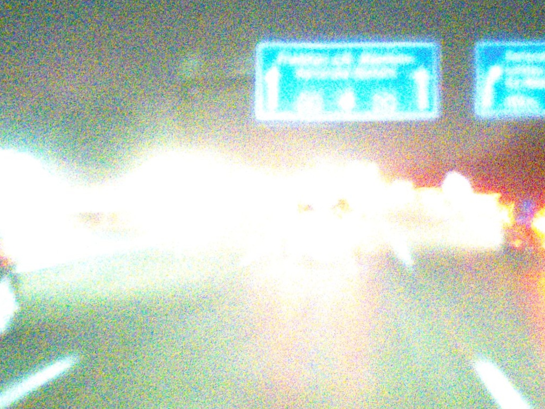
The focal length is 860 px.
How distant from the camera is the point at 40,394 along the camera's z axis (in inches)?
273

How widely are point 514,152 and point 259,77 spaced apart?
13491mm

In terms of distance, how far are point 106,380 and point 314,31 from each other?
37790 millimetres

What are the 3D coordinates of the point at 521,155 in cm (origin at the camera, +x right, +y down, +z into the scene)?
(1264, -237, 4290)

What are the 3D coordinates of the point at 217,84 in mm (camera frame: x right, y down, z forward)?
(-2753, -5796, 44100)

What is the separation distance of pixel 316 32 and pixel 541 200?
14.1m

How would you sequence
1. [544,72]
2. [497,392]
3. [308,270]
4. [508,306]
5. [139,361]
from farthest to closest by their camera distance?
[544,72] → [308,270] → [508,306] → [139,361] → [497,392]

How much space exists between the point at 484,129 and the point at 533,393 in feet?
124

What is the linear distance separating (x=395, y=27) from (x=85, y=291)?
106ft

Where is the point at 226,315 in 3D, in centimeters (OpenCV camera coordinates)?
(-55, 130, 1084)

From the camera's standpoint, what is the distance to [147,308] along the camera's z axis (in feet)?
37.9

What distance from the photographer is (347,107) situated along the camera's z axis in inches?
1716

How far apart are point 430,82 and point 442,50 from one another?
1651mm

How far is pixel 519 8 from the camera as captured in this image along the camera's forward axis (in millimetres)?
42268

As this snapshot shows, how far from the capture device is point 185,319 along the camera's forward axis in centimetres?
1051

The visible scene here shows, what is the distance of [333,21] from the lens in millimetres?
43347

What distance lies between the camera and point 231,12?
43355 mm

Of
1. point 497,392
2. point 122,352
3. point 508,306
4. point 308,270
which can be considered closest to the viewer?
point 497,392

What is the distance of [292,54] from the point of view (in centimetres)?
4382

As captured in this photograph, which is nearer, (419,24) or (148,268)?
(148,268)

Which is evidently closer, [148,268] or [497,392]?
[497,392]

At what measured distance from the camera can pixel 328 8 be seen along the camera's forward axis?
43.2 metres

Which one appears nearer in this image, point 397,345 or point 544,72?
point 397,345
